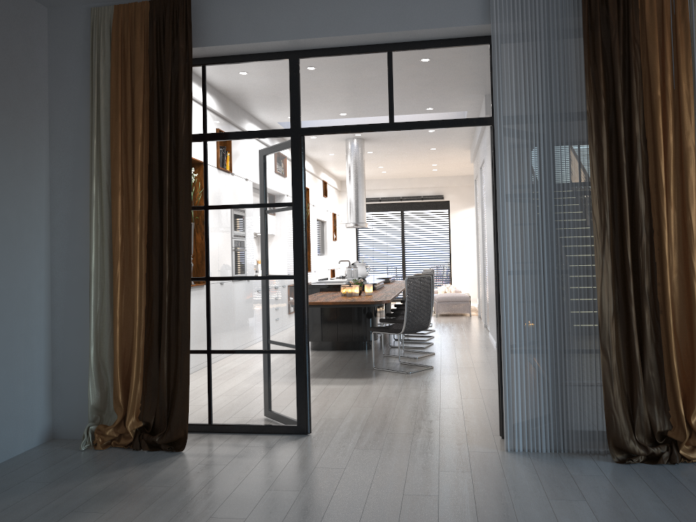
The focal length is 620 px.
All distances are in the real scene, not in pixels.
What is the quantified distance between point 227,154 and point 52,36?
1515 mm

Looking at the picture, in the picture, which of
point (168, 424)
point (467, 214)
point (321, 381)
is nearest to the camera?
point (168, 424)

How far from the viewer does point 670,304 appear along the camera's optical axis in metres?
3.64

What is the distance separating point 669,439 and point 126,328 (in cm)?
348

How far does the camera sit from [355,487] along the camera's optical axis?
11.0ft

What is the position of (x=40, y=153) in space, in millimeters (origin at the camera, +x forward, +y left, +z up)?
(4313, 2154, 752)

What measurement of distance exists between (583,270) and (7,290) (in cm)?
363

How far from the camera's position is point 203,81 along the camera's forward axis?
14.6 feet

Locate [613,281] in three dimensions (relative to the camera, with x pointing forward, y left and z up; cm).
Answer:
(369, -157, -12)

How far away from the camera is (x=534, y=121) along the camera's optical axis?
388 centimetres

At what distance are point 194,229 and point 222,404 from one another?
49.8 inches

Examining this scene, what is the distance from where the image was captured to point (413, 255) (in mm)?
17107

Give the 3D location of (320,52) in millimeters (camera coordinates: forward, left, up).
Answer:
(4320, 192, 1465)

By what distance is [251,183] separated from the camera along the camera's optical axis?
4.42m

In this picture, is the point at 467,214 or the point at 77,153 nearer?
the point at 77,153

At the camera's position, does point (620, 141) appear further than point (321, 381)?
No

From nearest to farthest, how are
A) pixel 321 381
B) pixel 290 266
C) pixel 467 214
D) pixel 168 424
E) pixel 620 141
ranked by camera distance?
pixel 620 141
pixel 168 424
pixel 290 266
pixel 321 381
pixel 467 214

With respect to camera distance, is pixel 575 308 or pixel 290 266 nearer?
pixel 575 308

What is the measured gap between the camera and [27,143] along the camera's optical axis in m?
4.18

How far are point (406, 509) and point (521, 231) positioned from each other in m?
1.81

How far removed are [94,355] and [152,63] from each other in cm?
204

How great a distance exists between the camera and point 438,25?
13.1ft

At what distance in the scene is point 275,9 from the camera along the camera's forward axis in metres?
4.15
